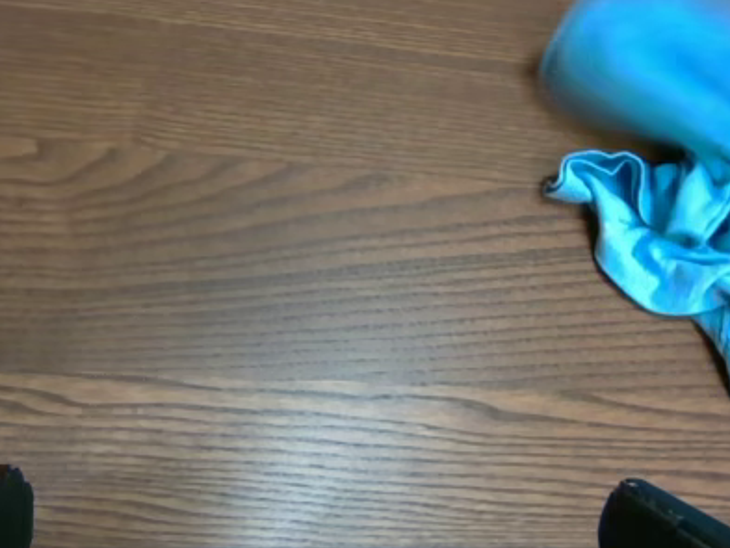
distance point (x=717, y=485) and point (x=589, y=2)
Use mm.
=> It comes to 311mm.
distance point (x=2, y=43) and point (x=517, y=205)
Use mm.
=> It comes to 299mm.
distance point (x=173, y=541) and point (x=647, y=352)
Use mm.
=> It comes to 258mm.
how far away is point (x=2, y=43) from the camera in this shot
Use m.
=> Close to 0.315m.
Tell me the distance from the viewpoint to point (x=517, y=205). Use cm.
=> Depth: 35.3cm.
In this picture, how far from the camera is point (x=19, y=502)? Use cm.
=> Roughly 8.8cm.
